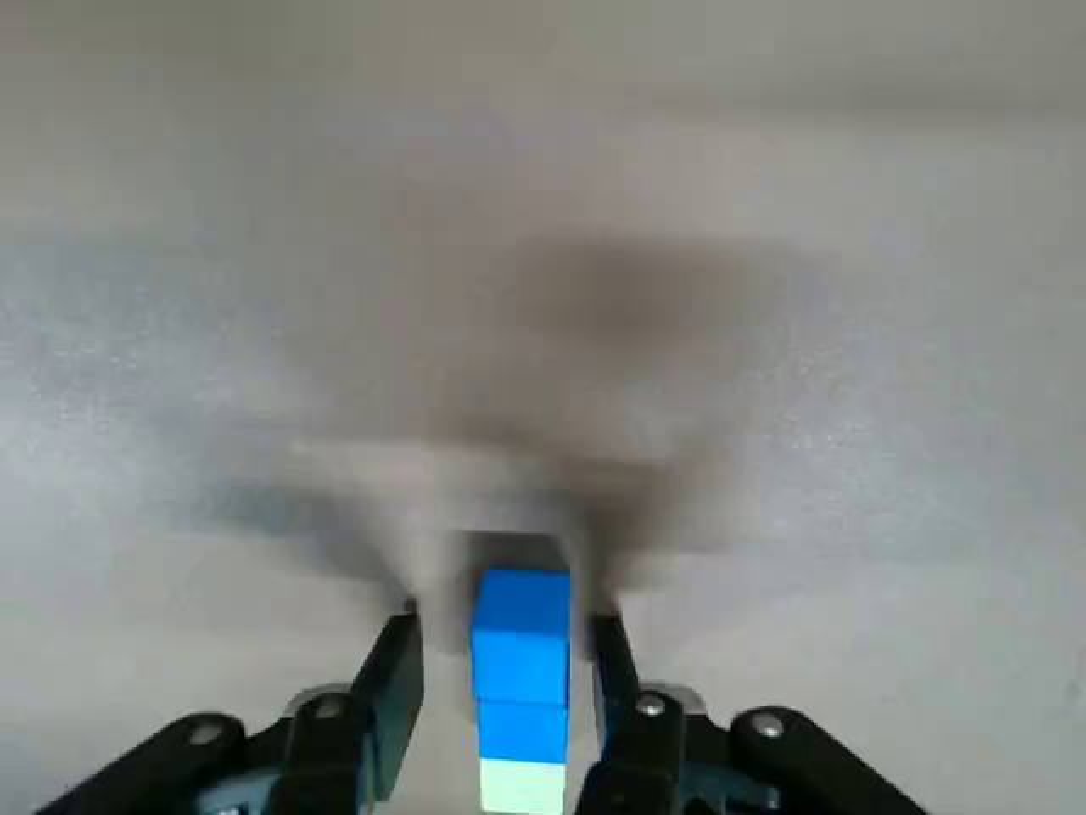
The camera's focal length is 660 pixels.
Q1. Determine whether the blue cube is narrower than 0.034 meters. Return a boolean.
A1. true

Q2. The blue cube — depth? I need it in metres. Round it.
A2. About 0.13 meters.

